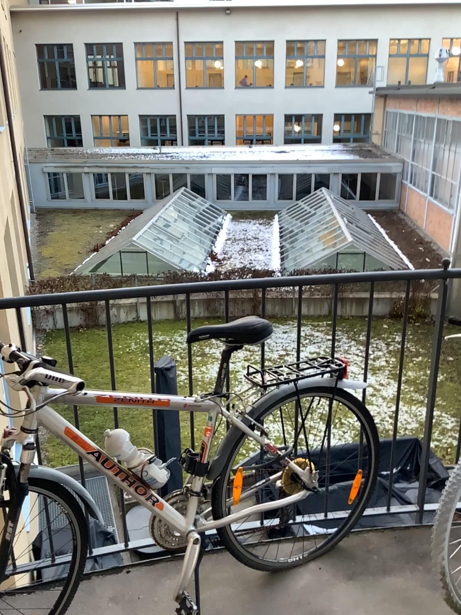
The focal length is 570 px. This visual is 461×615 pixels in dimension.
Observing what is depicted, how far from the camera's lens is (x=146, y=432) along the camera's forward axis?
5.64 ft

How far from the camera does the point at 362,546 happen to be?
2.12m

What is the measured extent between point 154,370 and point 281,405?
1.55 ft

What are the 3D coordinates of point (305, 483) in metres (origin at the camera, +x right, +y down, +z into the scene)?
(0.27, 0.63, 2.05)

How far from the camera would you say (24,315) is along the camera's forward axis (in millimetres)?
1623

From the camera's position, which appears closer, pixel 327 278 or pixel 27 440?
pixel 27 440

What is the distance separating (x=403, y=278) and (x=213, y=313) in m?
0.66

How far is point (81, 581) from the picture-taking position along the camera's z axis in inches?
75.7

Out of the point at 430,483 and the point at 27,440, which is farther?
the point at 430,483

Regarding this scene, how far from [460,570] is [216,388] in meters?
1.08

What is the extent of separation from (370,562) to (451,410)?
64 centimetres

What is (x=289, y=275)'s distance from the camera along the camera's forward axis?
6.25 feet

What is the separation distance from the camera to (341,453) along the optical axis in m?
2.13

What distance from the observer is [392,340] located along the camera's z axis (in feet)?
6.69

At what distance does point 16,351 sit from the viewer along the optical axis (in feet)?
4.97

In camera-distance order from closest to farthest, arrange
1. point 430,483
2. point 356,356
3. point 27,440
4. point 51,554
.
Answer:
point 27,440 → point 51,554 → point 356,356 → point 430,483

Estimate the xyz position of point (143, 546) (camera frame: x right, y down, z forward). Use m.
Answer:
(-0.31, 0.85, 2.06)

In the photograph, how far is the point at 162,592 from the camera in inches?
76.2

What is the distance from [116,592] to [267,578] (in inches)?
20.2

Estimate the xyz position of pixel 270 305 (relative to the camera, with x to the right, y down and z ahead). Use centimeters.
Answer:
(13, -1, 192)

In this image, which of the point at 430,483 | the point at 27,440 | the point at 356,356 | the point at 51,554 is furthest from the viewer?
the point at 430,483

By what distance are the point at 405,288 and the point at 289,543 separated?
3.35 feet

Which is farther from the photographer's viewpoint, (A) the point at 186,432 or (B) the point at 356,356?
(B) the point at 356,356
